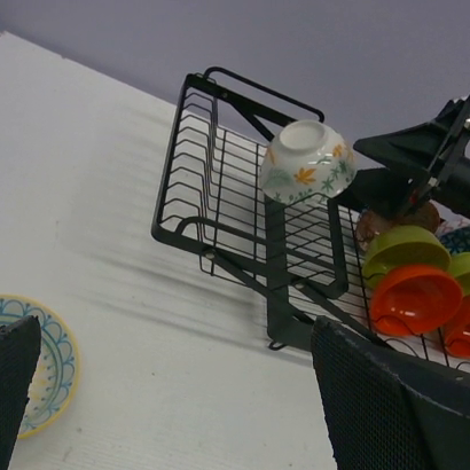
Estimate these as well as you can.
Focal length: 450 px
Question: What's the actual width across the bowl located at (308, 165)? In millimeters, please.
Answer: approx. 102 millimeters

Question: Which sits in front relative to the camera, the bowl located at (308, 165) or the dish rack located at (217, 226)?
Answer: the dish rack

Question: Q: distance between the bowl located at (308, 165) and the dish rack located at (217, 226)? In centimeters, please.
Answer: approx. 16.6 centimeters

